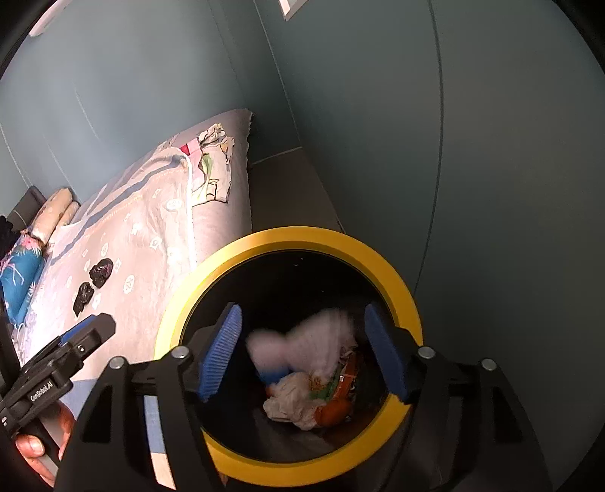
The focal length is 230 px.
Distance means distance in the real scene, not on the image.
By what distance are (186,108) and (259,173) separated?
2.413 feet

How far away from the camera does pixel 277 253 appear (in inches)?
10.95

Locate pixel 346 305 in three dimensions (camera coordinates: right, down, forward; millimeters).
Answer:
(55, 76, 287)

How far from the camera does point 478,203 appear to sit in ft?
0.53

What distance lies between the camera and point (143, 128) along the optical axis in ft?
4.07

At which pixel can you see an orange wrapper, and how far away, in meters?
[336,408], 0.296 meters

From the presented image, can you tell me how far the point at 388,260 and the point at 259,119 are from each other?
4.627 feet

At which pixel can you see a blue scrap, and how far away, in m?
(272,374), 0.329 m

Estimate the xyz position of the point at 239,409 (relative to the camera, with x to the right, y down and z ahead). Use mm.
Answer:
(-91, 233, 262)

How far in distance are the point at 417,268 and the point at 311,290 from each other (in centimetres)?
18.5

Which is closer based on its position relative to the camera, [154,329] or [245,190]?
[154,329]

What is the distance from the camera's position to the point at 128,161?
1365mm

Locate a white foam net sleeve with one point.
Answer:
(321, 336)

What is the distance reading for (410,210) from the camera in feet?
1.03

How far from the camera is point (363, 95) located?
309 mm

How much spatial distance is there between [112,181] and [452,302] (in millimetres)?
2075

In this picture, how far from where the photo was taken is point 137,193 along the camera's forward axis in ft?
2.23

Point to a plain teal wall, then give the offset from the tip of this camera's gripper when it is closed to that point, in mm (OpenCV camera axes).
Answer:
[491, 189], offset (150, -81, 9)

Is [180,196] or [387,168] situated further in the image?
[180,196]

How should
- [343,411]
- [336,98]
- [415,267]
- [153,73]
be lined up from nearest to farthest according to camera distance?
[343,411] → [415,267] → [336,98] → [153,73]

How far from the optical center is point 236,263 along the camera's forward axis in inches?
10.83
